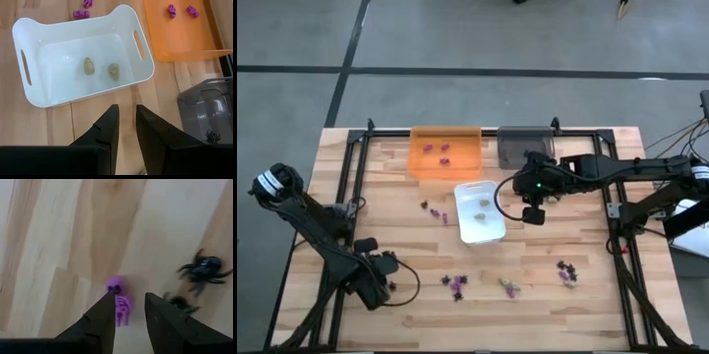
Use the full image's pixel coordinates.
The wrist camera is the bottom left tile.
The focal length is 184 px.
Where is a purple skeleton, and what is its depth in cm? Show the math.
Pixel: (120, 300)
Edge pixels: (114, 276), (127, 324)
Size in the image = √((127 - 114)² + (324 - 276)²) = 50 px
Actual size ≈ 3.7 cm
Distance = focal length × actual size / size in the image = 184 × 3.7 / 50 = 13.6 cm
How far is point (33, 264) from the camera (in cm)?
13.5
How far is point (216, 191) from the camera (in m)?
0.111
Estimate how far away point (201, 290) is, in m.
0.125
